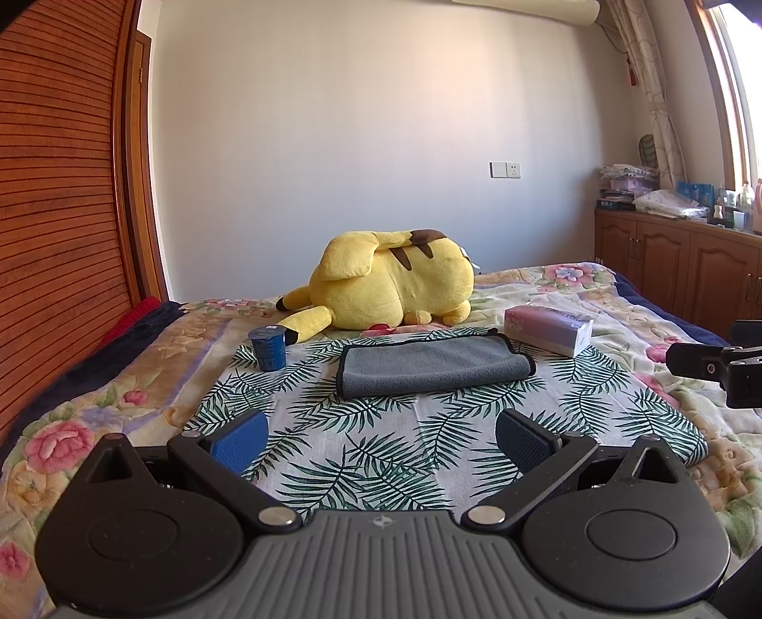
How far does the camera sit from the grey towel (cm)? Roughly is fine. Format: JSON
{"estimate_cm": 54}

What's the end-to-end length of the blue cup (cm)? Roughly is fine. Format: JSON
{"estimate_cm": 8}

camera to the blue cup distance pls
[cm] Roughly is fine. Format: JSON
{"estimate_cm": 56}

